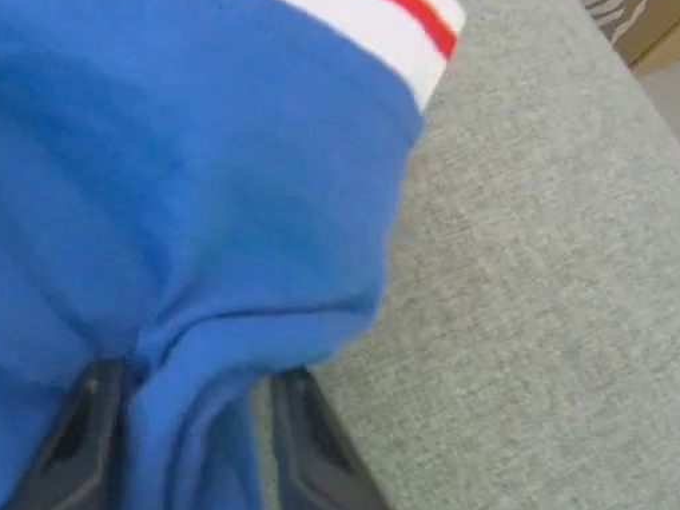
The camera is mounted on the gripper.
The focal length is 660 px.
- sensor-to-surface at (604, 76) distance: 200 mm.
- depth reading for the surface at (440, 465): 134 mm.
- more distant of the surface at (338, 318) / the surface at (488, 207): The surface at (488, 207).
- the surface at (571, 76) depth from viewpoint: 194 mm.
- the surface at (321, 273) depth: 104 mm.
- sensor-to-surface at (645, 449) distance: 156 mm.
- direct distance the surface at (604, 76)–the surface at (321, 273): 131 mm.
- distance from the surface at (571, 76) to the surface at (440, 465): 114 mm.
